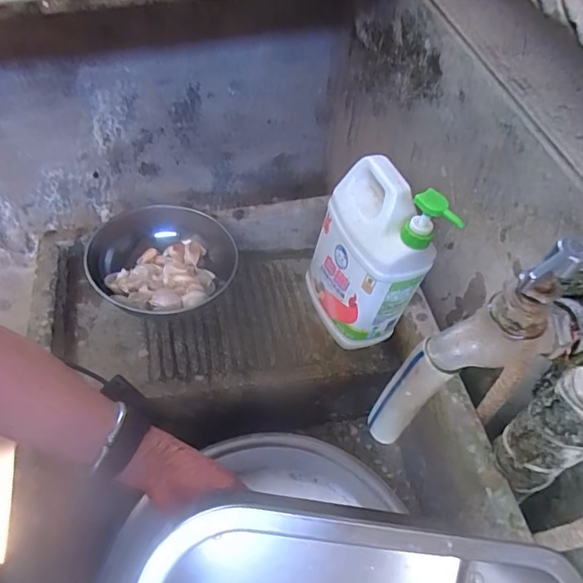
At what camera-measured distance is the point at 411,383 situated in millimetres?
248

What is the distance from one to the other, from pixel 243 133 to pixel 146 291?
60.7cm

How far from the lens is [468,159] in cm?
59.3

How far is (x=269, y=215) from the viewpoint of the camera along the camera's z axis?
759 millimetres

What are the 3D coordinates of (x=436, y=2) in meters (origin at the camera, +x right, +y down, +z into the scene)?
(0.180, -0.359, 0.623)

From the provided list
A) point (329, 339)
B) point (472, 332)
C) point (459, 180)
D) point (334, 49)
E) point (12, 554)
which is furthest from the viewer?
point (334, 49)

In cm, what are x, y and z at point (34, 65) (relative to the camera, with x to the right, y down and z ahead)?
(-46.1, -40.5, 91.3)

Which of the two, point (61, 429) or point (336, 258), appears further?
point (336, 258)

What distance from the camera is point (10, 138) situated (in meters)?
1.018

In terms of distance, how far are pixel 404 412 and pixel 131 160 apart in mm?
1000

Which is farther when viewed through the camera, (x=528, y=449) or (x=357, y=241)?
(x=357, y=241)

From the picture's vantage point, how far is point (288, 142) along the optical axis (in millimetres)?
1167

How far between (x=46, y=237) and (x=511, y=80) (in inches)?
24.36

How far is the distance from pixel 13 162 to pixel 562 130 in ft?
3.380

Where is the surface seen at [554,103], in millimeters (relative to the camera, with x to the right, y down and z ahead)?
(232, -165, 439)

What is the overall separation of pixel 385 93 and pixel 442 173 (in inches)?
9.62

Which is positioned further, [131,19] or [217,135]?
[217,135]

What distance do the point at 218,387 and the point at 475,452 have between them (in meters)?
0.312

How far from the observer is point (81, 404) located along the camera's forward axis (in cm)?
44.3

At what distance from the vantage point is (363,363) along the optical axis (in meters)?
0.701

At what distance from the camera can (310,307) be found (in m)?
0.741

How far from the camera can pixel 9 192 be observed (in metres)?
1.104

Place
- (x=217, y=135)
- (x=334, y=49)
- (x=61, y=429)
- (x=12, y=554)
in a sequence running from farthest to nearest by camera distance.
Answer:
1. (x=217, y=135)
2. (x=334, y=49)
3. (x=12, y=554)
4. (x=61, y=429)
